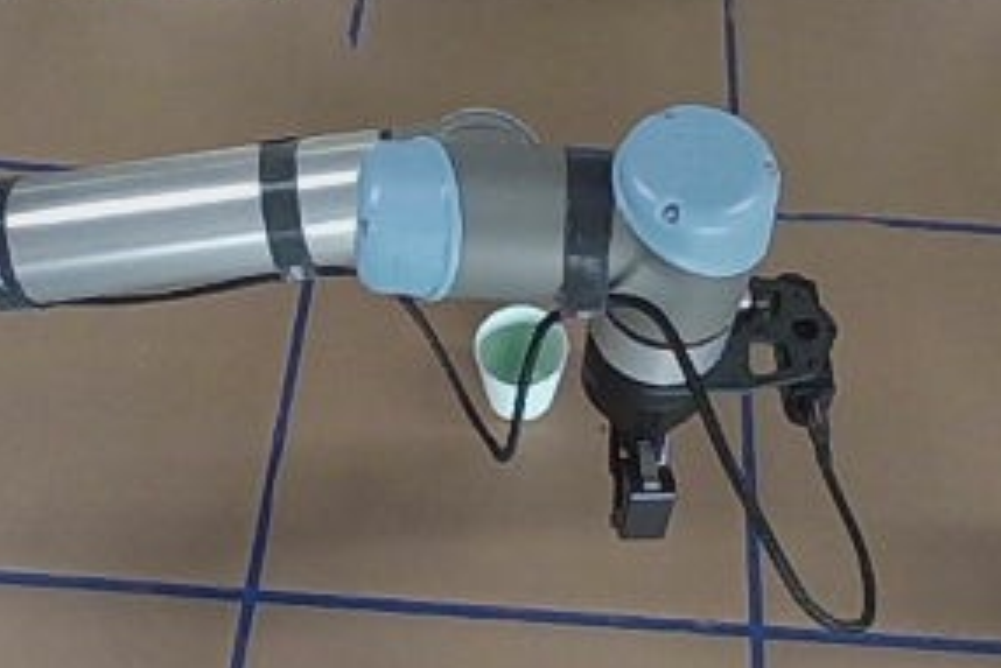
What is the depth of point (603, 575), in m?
1.032
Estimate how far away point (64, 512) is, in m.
1.062
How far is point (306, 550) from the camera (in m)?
1.044
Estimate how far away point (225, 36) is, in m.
1.364
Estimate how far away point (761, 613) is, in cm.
101.0
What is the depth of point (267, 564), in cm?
103.5
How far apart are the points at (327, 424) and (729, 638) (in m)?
0.373
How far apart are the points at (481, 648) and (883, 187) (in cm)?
59.5
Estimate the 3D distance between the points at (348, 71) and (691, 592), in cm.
63.5
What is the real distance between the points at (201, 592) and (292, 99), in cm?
51.6
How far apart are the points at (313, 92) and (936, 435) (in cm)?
68.2
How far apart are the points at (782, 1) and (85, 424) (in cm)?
83.3
